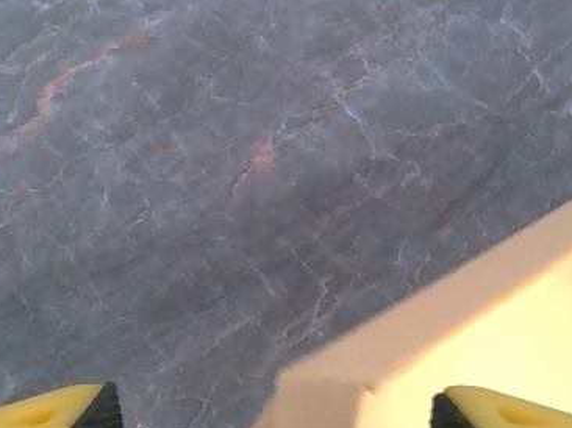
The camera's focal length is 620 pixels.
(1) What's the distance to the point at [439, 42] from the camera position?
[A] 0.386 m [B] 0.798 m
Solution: A
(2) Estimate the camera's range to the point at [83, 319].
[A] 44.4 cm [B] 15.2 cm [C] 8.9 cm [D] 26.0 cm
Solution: D
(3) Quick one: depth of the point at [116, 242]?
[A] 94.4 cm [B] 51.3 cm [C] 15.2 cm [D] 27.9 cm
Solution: D
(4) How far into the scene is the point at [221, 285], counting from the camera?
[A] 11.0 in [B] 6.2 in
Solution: A
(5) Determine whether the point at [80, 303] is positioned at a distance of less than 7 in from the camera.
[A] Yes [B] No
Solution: B
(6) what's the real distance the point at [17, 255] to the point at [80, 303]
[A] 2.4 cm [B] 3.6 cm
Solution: B
